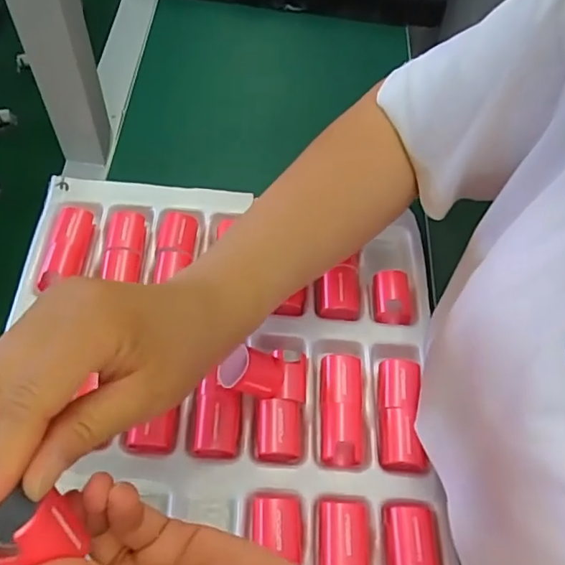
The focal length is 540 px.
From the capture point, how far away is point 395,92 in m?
0.38

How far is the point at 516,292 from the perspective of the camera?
0.855 feet

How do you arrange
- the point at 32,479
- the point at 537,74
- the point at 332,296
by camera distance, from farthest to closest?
1. the point at 332,296
2. the point at 537,74
3. the point at 32,479

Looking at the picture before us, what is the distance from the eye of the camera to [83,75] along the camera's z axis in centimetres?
40.9

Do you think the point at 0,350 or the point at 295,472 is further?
the point at 295,472

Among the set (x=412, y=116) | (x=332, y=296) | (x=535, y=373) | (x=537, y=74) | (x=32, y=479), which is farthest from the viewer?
(x=332, y=296)

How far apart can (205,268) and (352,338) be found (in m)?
0.17

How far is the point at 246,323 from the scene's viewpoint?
293 mm

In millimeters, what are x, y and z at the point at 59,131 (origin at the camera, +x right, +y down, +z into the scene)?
(-195, -132, 457)

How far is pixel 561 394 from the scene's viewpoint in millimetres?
237

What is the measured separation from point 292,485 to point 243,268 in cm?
16.0

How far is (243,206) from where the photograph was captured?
0.47 m

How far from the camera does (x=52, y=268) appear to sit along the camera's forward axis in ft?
1.35

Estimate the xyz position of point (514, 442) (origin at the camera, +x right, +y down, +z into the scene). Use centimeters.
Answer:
(10.2, 7.0, 25.5)

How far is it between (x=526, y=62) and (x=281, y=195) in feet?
0.54

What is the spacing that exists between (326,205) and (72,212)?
21.3 centimetres

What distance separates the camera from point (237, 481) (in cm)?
37.6

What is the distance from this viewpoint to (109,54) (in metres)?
0.68

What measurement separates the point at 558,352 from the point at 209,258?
0.18 m

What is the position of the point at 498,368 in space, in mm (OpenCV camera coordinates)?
(100, 39, 263)

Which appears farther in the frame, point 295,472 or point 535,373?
point 295,472

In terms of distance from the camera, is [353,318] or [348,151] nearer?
[348,151]

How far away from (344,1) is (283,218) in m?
0.40
